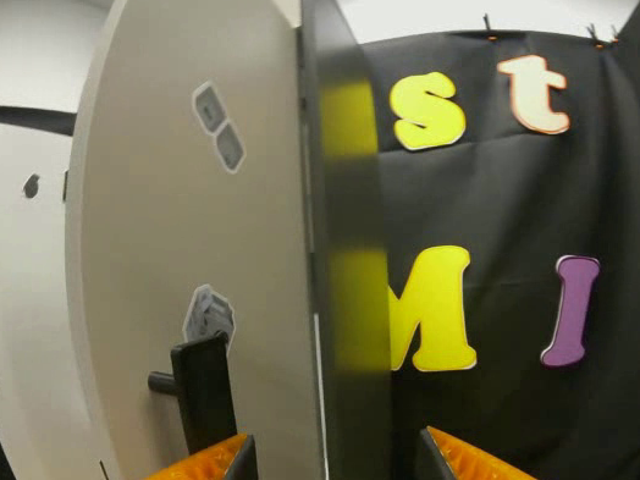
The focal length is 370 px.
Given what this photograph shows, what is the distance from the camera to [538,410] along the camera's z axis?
70.7 centimetres

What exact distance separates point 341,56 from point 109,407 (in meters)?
0.53

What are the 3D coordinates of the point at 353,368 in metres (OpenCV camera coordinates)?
(0.037, 0.159, 0.386)

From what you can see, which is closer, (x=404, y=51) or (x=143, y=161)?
(x=143, y=161)

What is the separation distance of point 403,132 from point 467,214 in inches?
10.76

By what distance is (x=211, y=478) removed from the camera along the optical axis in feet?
0.31

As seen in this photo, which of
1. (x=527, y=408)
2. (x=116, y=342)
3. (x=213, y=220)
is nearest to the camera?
(x=116, y=342)

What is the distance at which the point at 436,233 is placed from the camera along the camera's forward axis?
0.82m

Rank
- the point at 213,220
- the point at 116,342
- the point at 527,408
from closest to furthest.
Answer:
the point at 116,342 → the point at 213,220 → the point at 527,408

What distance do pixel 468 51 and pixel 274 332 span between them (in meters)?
0.99

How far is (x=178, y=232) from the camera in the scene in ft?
0.61

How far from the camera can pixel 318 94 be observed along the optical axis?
359 mm

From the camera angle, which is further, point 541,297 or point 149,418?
point 541,297

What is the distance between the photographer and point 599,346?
2.201ft

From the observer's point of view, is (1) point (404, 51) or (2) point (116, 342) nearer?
(2) point (116, 342)

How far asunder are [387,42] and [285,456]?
1.09 meters

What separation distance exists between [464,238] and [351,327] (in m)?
0.52

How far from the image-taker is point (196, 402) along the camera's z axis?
0.13m

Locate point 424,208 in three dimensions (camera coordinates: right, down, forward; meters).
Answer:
(0.239, -0.090, 0.836)

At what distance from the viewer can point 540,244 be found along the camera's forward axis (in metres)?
0.75

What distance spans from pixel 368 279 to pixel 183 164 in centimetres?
32.8

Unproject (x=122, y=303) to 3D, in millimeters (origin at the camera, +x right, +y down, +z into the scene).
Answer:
(-86, 27, 141)

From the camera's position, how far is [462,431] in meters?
0.76
